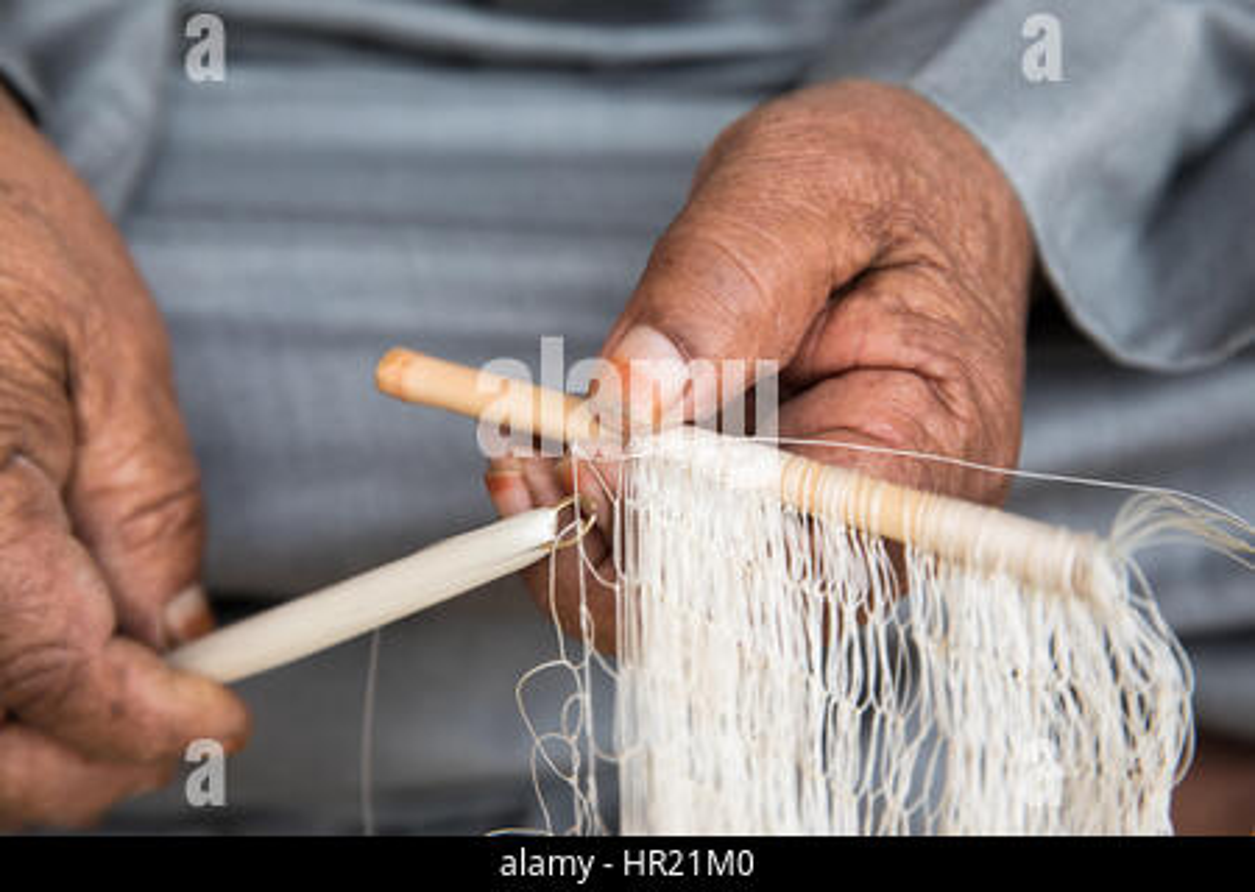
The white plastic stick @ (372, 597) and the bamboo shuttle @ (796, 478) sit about 93 millimetres from each other.
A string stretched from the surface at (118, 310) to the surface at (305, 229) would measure 67 millimetres.
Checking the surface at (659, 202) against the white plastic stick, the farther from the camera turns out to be the surface at (659, 202).
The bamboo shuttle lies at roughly 351 millimetres from the camera.
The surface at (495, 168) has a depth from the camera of 513 millimetres.
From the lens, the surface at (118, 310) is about 433 millimetres away.
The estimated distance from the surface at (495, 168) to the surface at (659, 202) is 50 millimetres.
